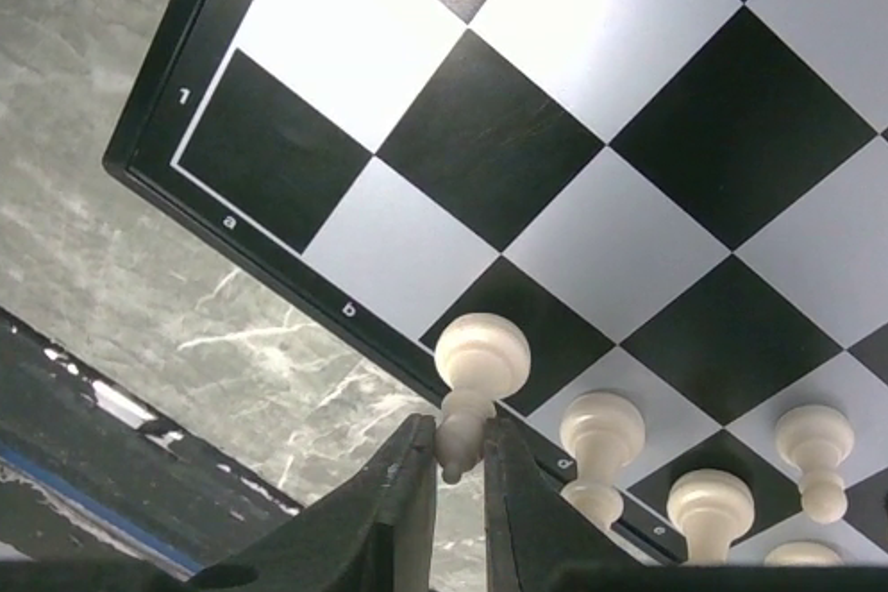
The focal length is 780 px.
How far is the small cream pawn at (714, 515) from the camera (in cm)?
16.9
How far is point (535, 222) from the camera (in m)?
0.151
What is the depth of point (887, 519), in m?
0.178
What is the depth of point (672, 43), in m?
0.126
